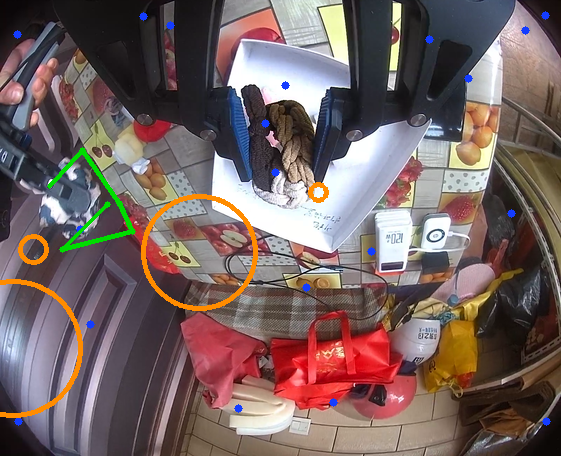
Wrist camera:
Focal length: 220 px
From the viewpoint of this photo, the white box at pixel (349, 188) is 13.4 in away.
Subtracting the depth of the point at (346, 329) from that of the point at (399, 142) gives -11.9 in.
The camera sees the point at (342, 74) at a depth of 8.5 in.
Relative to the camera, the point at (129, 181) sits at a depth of 16.9 in.
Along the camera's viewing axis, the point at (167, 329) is 27.6 in out.
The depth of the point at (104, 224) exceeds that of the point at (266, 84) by 14.5 in.
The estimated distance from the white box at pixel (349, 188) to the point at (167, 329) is 32.5 in.
